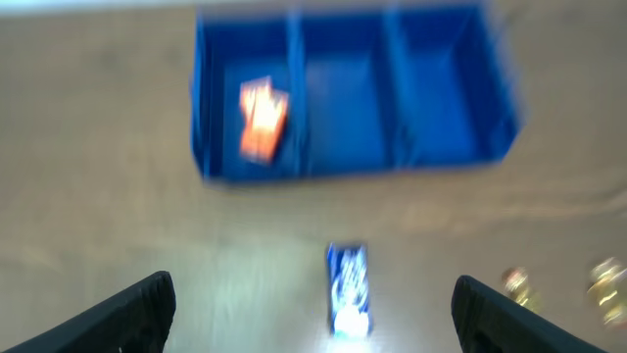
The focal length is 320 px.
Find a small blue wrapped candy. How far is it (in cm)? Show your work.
Pixel: (349, 292)
Endpoints: (328, 291), (368, 290)
Apparent size = sqrt((368 - 328)**2 + (291 - 290)**2) = 40 px
Physical size ~ 3.6 cm
Depth = focal length * physical size / apparent size = 320 * 3.6 / 40 = 28.8 cm
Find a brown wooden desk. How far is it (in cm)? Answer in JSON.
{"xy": [98, 216], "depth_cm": 33.4}
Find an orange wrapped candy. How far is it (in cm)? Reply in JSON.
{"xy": [262, 120], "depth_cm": 31.9}
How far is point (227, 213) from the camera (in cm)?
33.3
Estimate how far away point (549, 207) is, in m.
0.33
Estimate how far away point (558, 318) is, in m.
0.30
